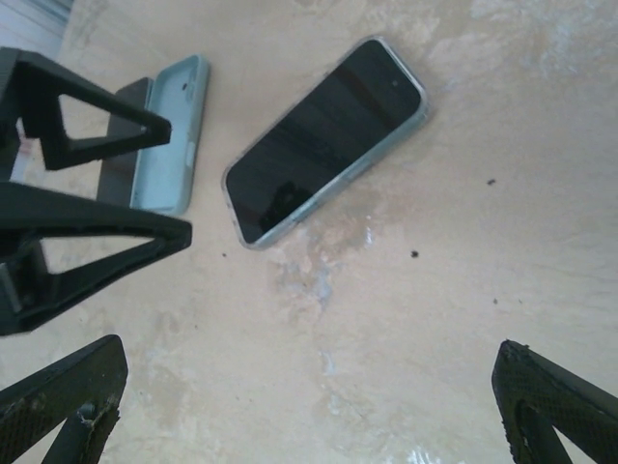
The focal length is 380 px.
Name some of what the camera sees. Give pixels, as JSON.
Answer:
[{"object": "pale blue empty case", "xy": [176, 135]}]

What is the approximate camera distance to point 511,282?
0.179 meters

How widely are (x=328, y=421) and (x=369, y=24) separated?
9.97 inches

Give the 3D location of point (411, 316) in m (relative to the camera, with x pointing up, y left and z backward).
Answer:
(-0.046, -0.056, -0.201)

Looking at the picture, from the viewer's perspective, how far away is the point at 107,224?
0.499 ft

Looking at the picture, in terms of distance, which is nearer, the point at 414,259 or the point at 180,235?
the point at 180,235

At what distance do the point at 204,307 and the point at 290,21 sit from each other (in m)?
0.234

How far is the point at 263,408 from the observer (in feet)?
0.790

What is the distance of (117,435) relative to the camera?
314 mm

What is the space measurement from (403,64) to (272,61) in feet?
0.404

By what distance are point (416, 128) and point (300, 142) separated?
76 millimetres

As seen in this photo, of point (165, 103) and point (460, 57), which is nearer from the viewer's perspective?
point (460, 57)

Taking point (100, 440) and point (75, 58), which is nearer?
point (100, 440)

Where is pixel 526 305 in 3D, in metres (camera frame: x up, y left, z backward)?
(-0.035, -0.101, -0.173)

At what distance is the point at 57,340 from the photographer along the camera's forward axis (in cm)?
40.0

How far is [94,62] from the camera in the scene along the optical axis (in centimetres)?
49.6

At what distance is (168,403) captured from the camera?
28.9 centimetres

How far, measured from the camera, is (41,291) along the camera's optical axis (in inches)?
6.05
